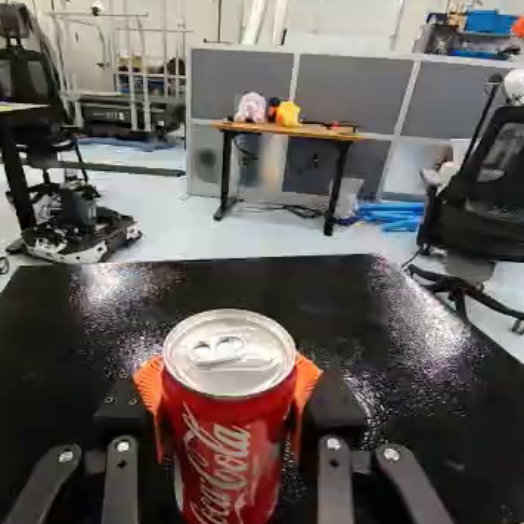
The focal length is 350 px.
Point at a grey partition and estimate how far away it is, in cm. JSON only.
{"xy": [343, 80], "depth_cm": 258.1}
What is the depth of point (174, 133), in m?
6.04
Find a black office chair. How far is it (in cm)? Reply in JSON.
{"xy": [508, 176], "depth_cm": 140.6}
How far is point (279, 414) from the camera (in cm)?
13.8
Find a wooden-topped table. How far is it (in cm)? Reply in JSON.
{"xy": [316, 132], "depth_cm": 232.2}
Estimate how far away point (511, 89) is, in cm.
183.9
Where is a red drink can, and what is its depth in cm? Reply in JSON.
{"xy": [232, 449], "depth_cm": 13.8}
